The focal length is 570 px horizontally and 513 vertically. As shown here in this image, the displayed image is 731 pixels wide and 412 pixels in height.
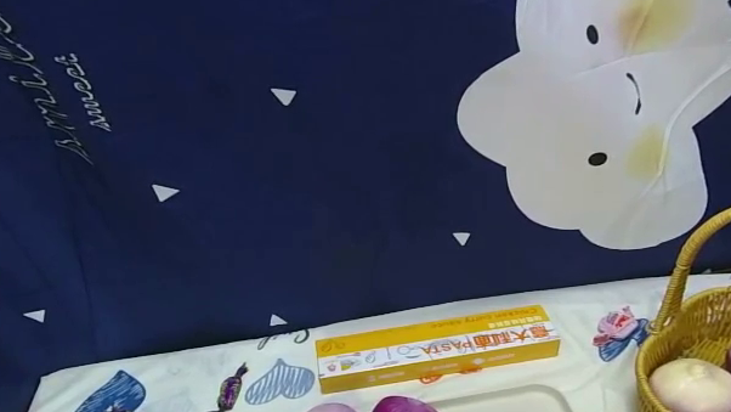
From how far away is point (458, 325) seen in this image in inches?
26.09

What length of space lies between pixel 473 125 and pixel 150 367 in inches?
20.00

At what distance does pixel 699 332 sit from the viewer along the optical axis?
2.077 ft

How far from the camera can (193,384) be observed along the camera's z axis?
65.8 cm

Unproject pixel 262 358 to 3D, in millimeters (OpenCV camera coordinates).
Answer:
(-130, 210, 688)

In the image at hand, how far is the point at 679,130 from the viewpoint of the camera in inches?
24.82

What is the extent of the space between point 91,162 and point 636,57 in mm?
535

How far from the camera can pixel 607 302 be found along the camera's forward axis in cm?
72.2

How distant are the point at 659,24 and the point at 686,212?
24.1 centimetres

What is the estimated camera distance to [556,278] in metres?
0.736

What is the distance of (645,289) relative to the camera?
75.2 cm

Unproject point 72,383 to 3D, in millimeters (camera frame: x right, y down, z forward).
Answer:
(-369, 244, 683)

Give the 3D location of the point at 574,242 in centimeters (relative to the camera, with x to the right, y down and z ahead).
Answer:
(25.3, 5.0, 69.4)

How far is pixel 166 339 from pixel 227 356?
0.086m

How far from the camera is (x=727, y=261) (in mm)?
738

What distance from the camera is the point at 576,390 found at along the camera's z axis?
0.587m
